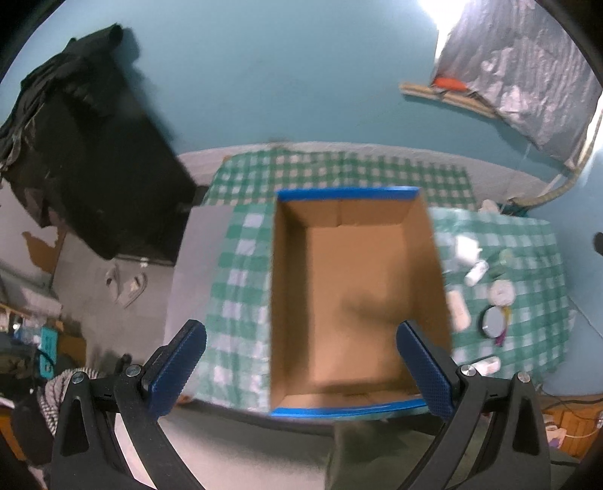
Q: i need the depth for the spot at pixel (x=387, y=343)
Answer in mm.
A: 329 mm
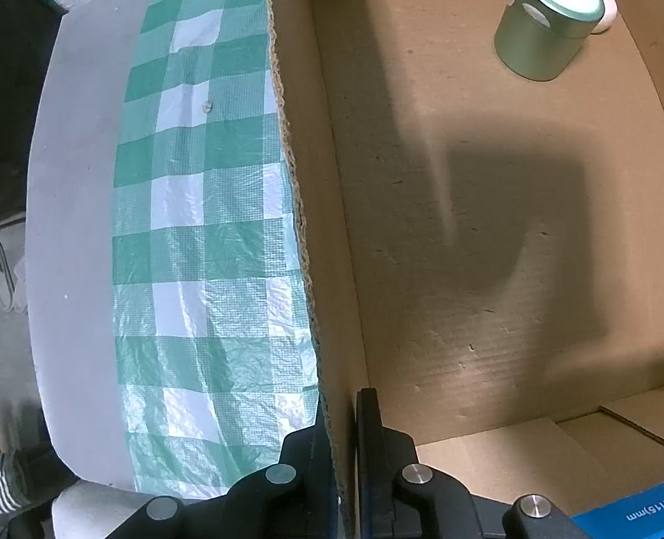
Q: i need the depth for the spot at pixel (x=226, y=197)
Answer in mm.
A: 200 mm
